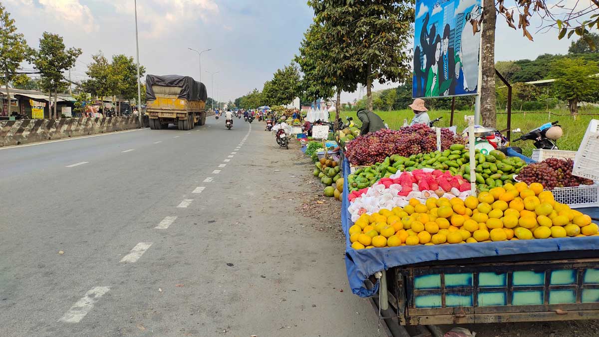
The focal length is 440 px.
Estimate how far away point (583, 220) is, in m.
2.992
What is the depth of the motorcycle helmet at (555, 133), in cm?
618.4
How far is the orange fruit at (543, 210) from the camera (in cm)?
310.7
